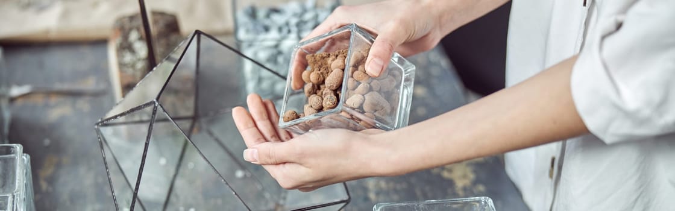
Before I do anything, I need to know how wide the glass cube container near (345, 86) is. 10.8 centimetres
